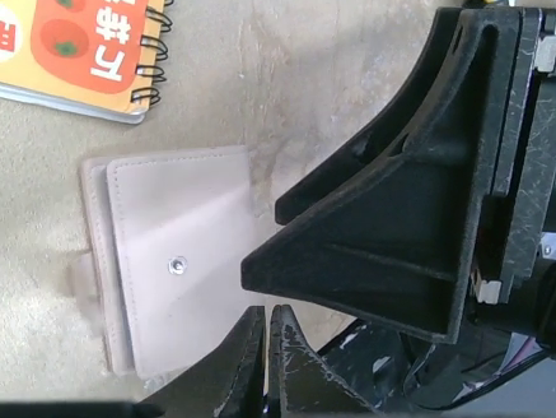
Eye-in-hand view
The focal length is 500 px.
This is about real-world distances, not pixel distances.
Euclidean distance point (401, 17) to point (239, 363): 30 centimetres
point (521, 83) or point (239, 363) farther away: point (521, 83)
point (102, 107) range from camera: 22 centimetres
